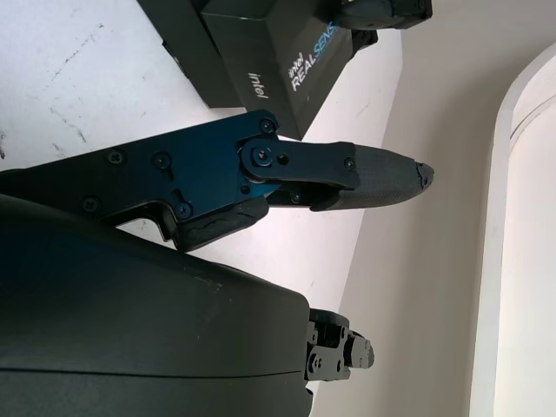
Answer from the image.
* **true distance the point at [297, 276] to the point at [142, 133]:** 338 mm
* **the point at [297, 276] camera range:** 499 mm
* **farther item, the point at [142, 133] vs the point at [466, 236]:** the point at [466, 236]
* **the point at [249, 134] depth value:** 91 mm
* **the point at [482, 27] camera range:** 1078 mm
